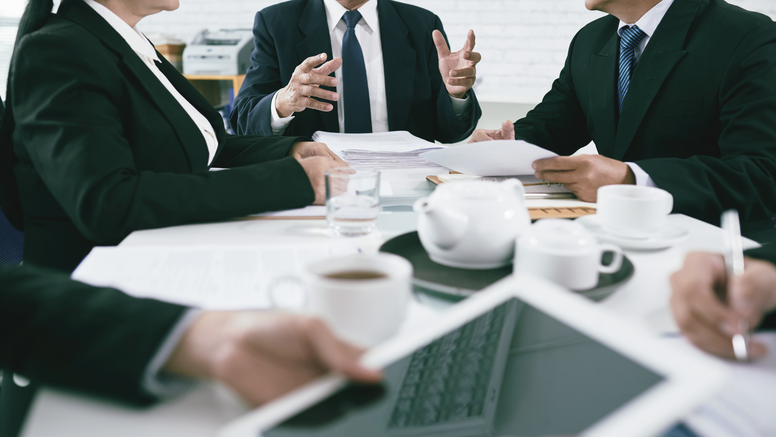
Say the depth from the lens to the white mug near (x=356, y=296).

515 mm.

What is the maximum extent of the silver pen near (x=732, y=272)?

135 mm.

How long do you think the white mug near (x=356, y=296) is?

113 mm.

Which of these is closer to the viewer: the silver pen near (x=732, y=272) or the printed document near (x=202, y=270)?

The silver pen.

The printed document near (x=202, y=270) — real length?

304 mm.

